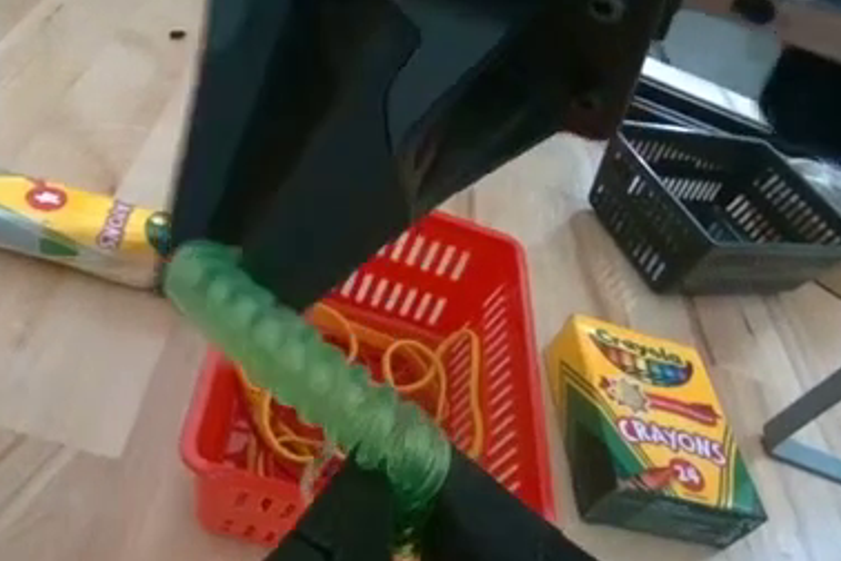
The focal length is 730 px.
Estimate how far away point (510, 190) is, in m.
0.455
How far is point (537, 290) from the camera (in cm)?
39.4
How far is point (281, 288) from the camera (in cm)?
10.6
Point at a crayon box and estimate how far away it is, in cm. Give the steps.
Pixel: (661, 432)
Endpoints: (609, 324), (680, 540)
Size in pixels = sqrt((680 - 609)**2 + (540 - 324)**2) = 227 px
Physical size ~ 10.3 cm
Depth = focal length * physical size / size in pixels = 730 * 10.3 / 227 = 33.1 cm
